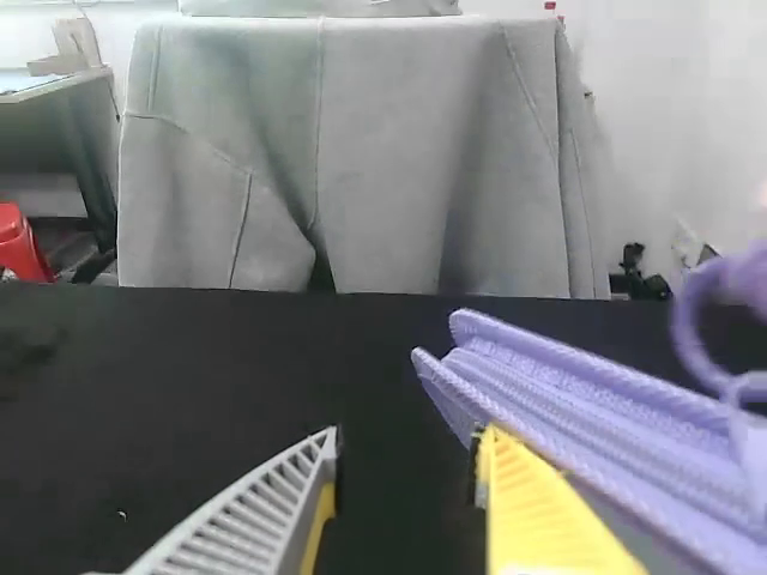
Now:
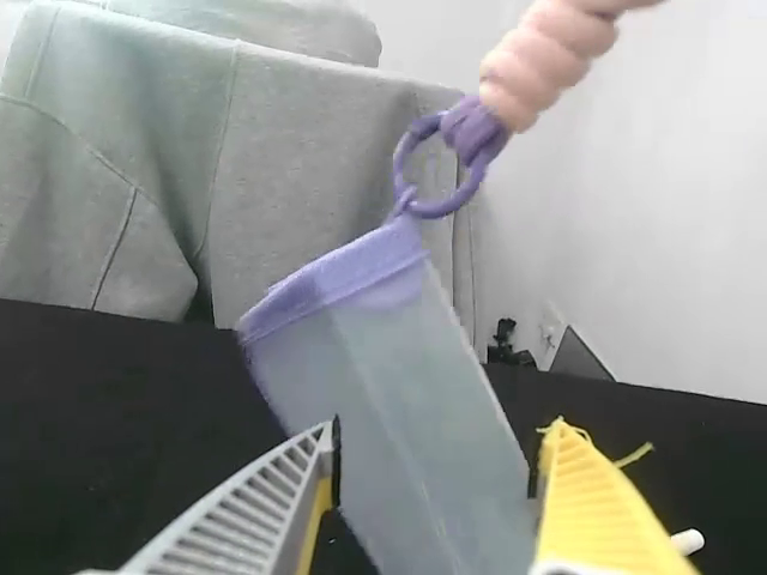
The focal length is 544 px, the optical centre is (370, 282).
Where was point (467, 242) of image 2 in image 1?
[574, 178]
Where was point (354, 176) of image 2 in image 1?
[447, 130]
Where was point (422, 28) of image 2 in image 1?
out of view
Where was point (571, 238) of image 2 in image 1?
[699, 149]
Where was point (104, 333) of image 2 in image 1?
[245, 309]
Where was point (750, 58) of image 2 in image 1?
out of view
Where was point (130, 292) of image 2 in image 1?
[259, 269]
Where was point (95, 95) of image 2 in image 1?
[204, 96]
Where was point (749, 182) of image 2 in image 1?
out of view
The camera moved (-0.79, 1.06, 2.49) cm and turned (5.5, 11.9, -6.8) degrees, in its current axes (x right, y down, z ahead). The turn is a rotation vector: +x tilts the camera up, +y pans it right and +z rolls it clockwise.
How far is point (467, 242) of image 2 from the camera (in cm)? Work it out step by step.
Same point in image 1: (574, 178)
Lens distortion: small
With the camera's turn undone = (574, 178) rotated by (-5.5, -11.9, 6.8) degrees = (458, 252)
Disparity in y = 252 − 242 = 10 px
Pixels from centre = 252 − 282 = -30 px
Depth = (focal length × move down − pixels from centre × move ahead) / disparity = (544 × 1.06 − (-30) × 2.49) / 10 = (576.64 − (-74.7)) / 10 = 651.34 / 10 = 65.1 cm
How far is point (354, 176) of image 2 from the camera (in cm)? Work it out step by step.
Same point in image 1: (447, 130)
Lens distortion: small
With the camera's turn undone = (447, 130) rotated by (-5.5, -11.9, 6.8) degrees = (347, 190)
Disparity in y = 190 − 176 = 14 px
Pixels from centre = 190 − 282 = -92 px
Depth = (focal length × move down − pixels from centre × move ahead) / disparity = (544 × 1.06 − (-92) × 2.49) / 14 = (576.64 − (-229.08)) / 14 = 805.72 / 14 = 57.6 cm
